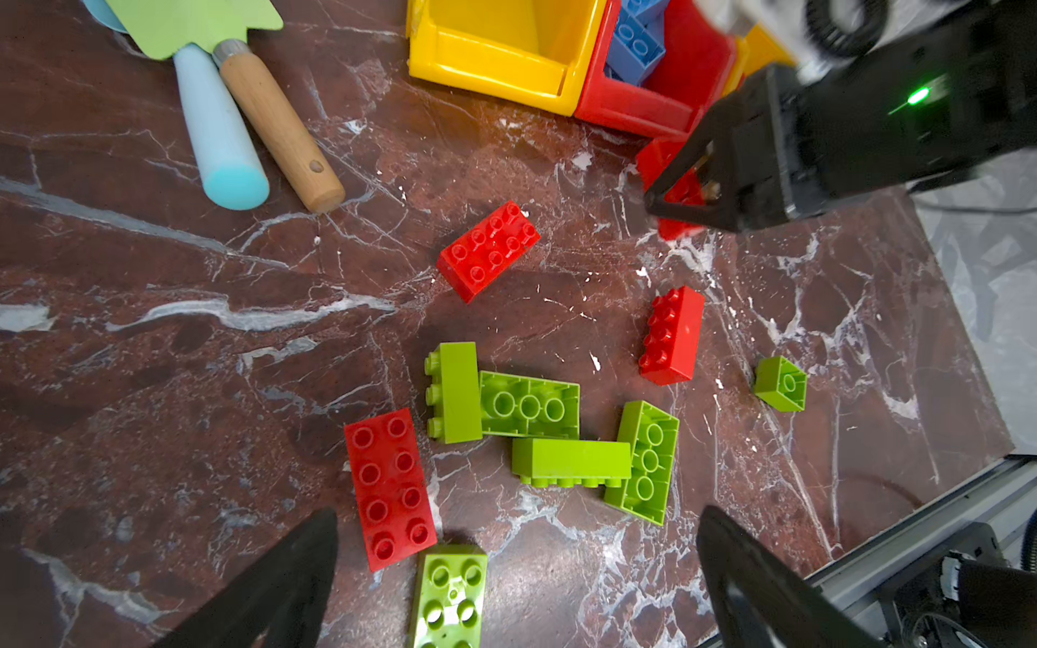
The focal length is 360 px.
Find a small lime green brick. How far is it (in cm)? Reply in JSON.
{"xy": [779, 387], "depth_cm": 29.9}
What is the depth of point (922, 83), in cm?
13.8
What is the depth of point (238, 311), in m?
0.189
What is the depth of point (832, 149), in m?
0.166
